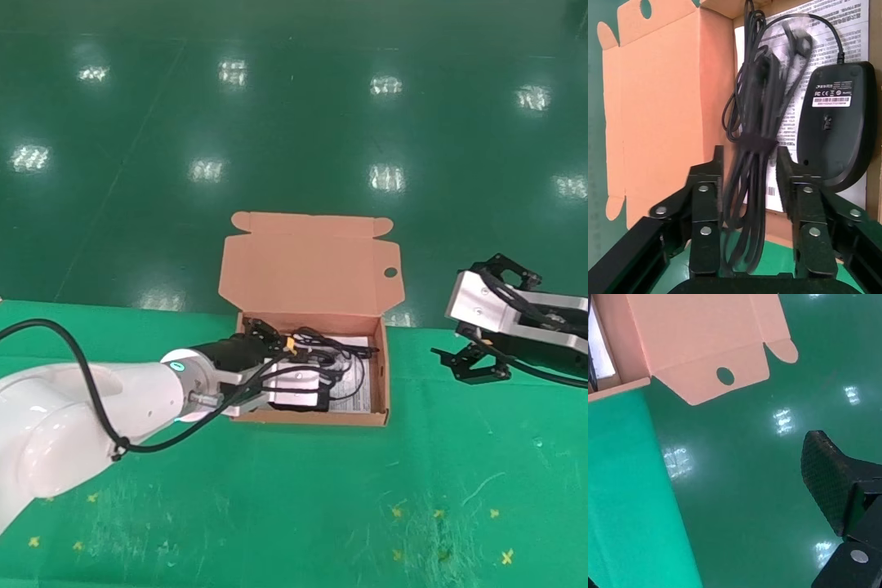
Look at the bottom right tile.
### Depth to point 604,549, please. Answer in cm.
About 36.7 cm from the camera.

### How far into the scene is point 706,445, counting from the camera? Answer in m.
I'd say 0.490 m.

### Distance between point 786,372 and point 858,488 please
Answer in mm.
It comes to 535 mm.

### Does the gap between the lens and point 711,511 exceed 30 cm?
yes

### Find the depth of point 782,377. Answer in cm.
That's 62.6 cm.

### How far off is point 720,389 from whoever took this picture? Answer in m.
Roughly 0.413 m from the viewpoint.

